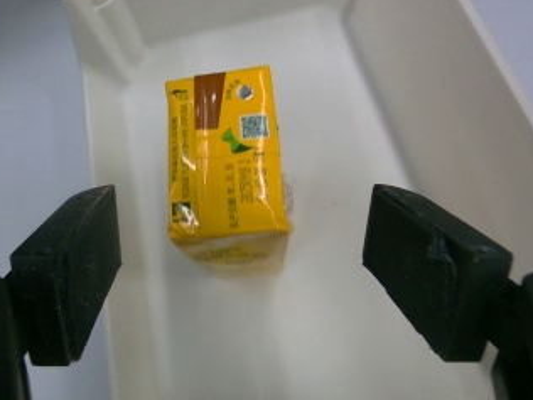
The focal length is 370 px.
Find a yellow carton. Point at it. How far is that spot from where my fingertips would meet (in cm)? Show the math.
Where the fingertips would meet: pixel (251, 218), depth ≈ 11.2 cm
Yellow carton: pixel (228, 227), depth ≈ 11.8 cm
Forward = object depth − fingertip depth = 11.8 − 11.2 = 0.6 cm
Right of the fingertips ≈ -0.7 cm
Down from the fingertips ≈ 0.3 cm
Distance = √(forward² + right² + down²) = √(0.6² + (-0.7)² + 0.3²) = 1.0 cm
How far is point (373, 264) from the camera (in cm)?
9.8
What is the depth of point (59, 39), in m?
0.298
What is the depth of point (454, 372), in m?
0.181
